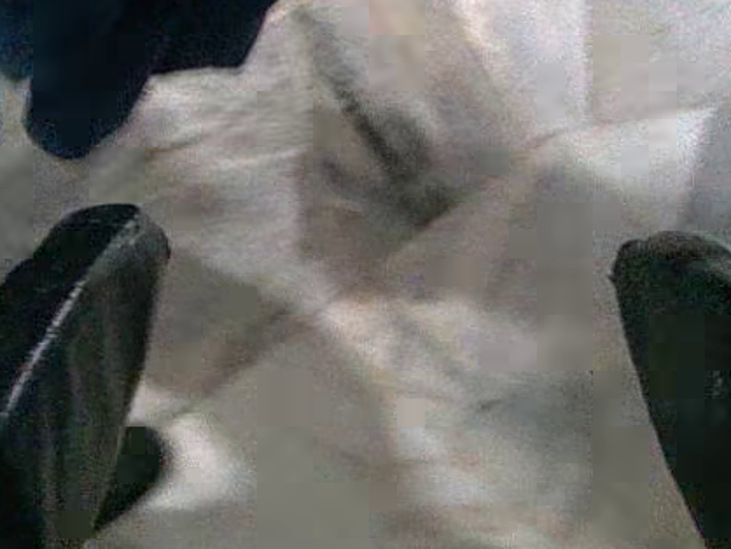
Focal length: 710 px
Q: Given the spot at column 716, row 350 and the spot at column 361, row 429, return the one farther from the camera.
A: spot at column 361, row 429
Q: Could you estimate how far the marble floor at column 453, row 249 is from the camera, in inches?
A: 29.0
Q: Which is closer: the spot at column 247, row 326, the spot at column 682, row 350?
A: spot at column 682, row 350
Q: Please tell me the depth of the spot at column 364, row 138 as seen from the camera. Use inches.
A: 28.3
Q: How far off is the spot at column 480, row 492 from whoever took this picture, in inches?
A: 28.9
